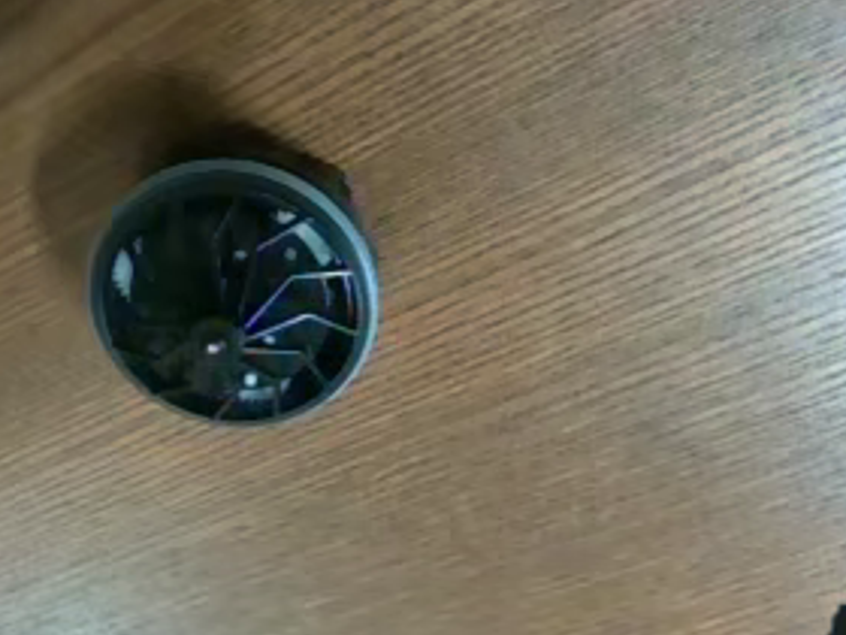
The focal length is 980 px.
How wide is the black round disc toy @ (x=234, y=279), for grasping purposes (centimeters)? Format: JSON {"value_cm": 5.1}
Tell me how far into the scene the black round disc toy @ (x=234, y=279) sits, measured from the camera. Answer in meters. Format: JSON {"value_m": 0.170}
